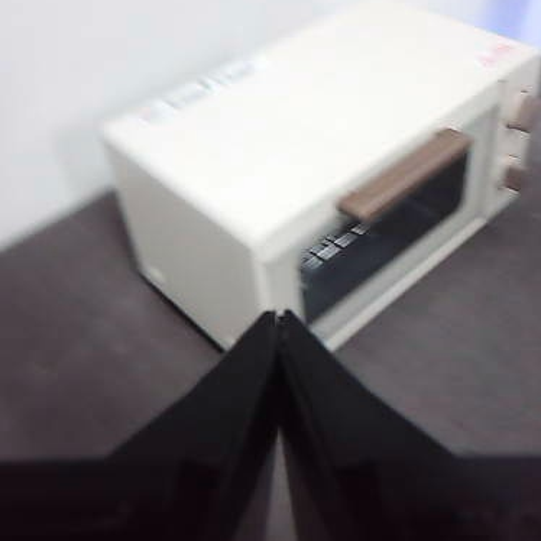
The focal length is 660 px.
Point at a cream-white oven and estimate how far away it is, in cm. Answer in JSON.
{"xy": [305, 177], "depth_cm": 48.9}
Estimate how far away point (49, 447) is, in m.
0.563
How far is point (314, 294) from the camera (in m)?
0.532
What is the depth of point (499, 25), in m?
1.337
